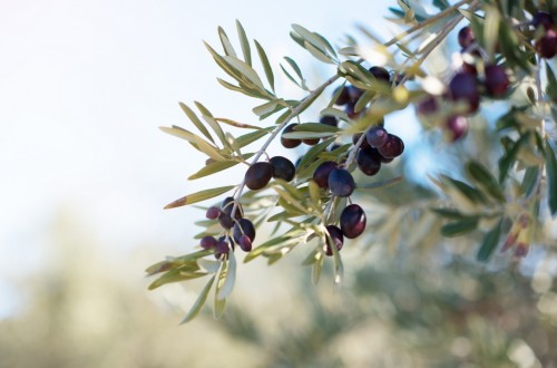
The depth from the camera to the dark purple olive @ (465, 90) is 47.1 centimetres.
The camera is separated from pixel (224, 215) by 64.2 centimetres.
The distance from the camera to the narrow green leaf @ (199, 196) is 68.4 centimetres.
